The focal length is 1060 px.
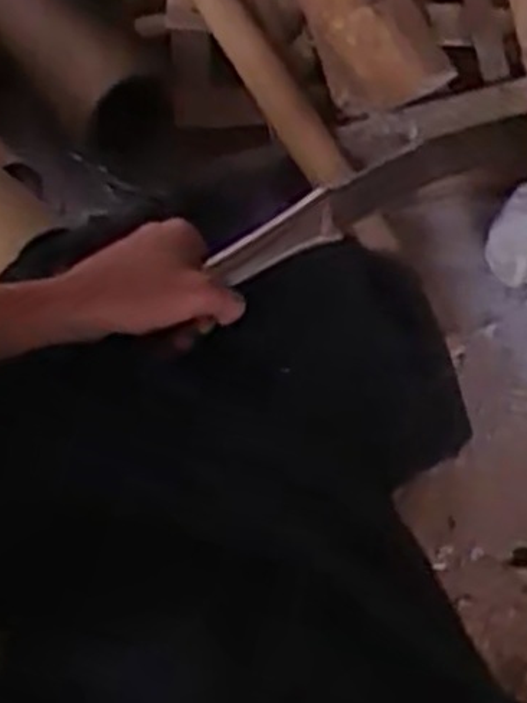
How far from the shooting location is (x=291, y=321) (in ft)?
2.441

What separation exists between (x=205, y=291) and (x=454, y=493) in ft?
0.913

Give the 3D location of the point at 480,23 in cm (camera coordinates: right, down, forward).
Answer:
(20.4, -30.8, 97.9)

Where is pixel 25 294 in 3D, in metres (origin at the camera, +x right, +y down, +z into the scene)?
(-0.144, -0.035, 0.646)

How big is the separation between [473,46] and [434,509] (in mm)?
434

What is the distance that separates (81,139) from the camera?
996mm

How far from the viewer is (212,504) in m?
0.642

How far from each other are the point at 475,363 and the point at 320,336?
0.197m

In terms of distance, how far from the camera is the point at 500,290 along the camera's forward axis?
94.5 centimetres

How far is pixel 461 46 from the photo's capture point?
0.974m

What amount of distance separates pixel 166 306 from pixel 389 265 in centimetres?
23.8

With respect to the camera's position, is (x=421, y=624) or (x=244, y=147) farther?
(x=244, y=147)

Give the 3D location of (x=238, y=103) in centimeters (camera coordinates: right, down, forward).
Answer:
(-2.3, -22.6, 96.0)

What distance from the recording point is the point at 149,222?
736 mm

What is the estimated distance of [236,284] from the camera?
741mm

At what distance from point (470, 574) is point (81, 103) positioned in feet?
1.806

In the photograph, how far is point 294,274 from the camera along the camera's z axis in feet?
2.472

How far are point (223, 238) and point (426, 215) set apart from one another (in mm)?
279

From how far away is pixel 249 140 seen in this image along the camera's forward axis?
0.951 m

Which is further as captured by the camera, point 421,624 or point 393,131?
point 393,131
